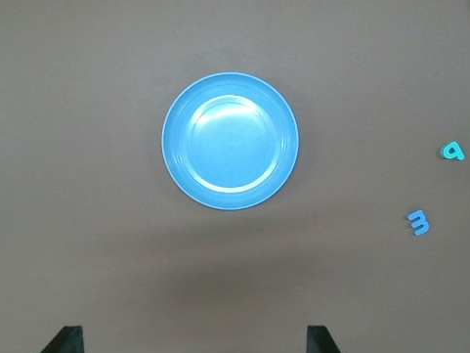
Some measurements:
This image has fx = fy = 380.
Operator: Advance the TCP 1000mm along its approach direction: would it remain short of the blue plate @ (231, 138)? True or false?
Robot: false
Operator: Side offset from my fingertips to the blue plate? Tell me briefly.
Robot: Maybe 26mm to the right.
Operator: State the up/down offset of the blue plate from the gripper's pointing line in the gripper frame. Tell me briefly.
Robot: Around 105mm up, I think.
